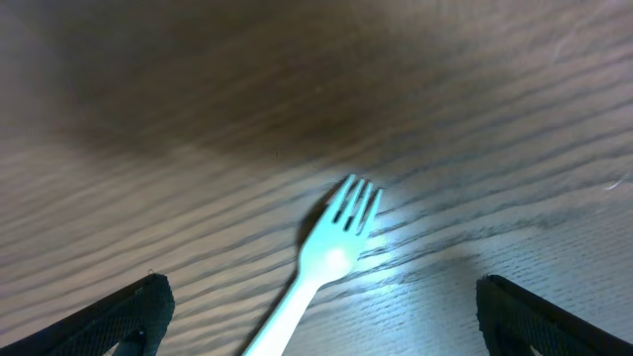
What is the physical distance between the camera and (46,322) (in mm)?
173

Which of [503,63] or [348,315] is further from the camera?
[348,315]

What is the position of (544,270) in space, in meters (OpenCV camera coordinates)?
(0.122, 0.050, 0.171)

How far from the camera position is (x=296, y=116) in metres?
0.149

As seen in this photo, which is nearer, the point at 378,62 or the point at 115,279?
the point at 378,62

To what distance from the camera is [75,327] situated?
65 mm

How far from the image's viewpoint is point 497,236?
0.165m

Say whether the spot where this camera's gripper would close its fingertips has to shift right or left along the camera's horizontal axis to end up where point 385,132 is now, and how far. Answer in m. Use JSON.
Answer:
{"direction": "right", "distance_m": 0.032}

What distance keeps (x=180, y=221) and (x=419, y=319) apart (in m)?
0.138

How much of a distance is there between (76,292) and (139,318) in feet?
0.388

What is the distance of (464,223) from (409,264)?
1.36 inches

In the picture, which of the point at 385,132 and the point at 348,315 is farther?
the point at 348,315

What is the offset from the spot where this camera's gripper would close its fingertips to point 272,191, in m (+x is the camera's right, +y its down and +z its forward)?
(-0.022, -0.027, 0.062)

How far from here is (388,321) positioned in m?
0.176

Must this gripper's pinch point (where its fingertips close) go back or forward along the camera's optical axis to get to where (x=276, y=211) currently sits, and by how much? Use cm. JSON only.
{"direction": "forward", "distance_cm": 6.5}

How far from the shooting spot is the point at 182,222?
16.0cm

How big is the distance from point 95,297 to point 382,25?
199 mm

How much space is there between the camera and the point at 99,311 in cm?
7.2

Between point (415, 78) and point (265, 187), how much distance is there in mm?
87

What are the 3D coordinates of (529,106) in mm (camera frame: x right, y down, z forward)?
(100, -34, 151)

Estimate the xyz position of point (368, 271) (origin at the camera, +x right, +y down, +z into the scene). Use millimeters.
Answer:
(26, 49, 168)

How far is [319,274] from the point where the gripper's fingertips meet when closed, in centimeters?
7.0

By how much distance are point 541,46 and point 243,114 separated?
139 millimetres

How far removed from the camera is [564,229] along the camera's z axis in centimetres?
16.6

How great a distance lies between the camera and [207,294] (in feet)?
0.558
